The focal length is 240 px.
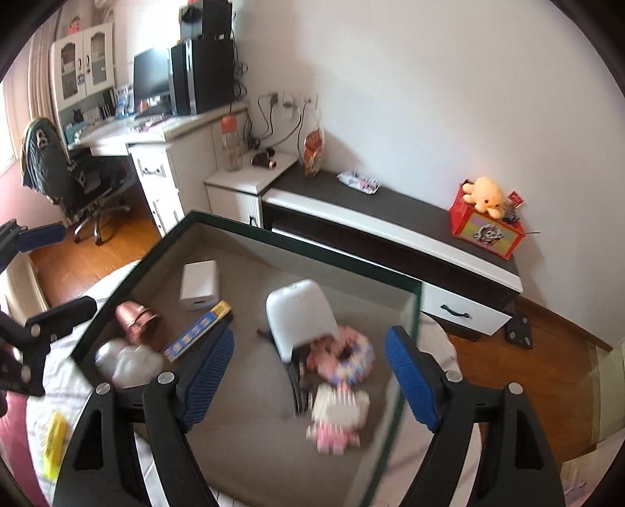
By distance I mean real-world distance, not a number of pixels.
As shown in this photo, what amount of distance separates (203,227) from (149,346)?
16.0 centimetres

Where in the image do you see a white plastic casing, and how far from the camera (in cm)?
(299,316), 18.6 cm

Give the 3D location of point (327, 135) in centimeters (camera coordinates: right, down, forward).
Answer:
(9.3, -62.0, 101.0)

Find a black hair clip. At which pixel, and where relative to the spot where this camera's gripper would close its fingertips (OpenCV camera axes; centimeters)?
(299,384), offset (-0.9, 6.6, 6.3)

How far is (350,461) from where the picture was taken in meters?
0.150

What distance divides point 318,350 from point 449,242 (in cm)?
87.0

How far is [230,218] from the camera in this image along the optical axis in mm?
1088

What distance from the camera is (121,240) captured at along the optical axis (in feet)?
4.260

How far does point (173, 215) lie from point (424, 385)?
46.03 inches

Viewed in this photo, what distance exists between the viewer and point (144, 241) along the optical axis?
1.299m

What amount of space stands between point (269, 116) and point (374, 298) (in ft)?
3.675

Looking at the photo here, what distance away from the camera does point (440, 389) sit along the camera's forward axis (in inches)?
2.55

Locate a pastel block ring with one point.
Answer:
[353,357]

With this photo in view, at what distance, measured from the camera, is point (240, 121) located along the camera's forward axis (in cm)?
102.5

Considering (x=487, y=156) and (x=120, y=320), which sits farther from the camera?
(x=487, y=156)

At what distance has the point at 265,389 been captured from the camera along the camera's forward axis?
0.193 meters

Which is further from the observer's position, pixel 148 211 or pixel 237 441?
pixel 148 211

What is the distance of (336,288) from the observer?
10.57 inches

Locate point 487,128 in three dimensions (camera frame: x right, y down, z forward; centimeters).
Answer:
(75.0, -57.8, 66.8)

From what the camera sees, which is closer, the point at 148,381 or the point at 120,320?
the point at 148,381
